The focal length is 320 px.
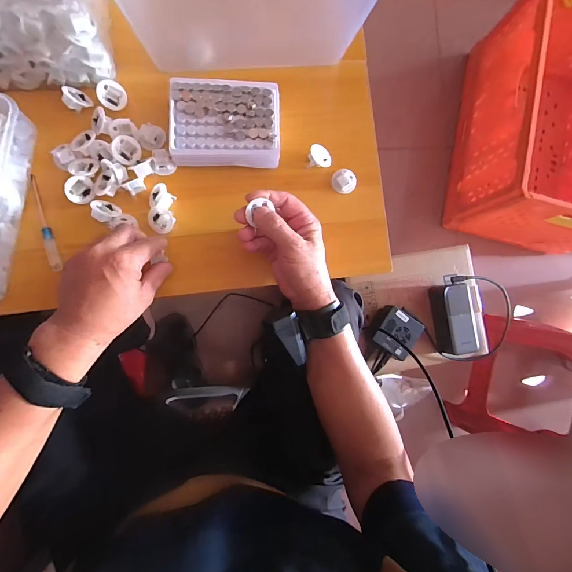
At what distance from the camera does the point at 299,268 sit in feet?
1.14

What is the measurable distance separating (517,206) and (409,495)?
26.06 inches

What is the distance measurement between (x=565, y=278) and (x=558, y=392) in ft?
1.08

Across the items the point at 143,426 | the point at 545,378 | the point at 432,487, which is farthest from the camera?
the point at 545,378

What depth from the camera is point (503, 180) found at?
2.375ft

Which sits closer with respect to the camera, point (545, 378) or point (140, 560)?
point (140, 560)

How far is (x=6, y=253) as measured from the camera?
0.38 metres

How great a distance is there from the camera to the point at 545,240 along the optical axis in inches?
32.07

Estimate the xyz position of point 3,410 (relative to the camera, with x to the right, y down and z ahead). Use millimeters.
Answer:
(-242, 106, 275)

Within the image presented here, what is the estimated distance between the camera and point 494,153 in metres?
0.76

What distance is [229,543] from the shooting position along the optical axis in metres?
0.30

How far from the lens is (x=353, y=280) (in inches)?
24.65

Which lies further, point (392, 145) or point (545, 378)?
point (392, 145)

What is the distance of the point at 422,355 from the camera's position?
63.3cm

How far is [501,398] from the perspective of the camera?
100.6 centimetres

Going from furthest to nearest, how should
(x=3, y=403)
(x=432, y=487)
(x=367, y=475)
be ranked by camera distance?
(x=432, y=487) > (x=367, y=475) > (x=3, y=403)

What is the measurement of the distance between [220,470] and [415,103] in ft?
3.63

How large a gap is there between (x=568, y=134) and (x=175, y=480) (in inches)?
51.64

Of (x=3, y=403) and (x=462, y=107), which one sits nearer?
(x=3, y=403)

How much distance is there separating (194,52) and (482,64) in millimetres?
840

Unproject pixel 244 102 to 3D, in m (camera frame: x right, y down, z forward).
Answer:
(-0.051, -0.220, 0.387)

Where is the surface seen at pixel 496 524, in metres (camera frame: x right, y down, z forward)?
(0.409, 0.463, 0.625)

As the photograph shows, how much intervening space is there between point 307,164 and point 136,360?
59.3 centimetres
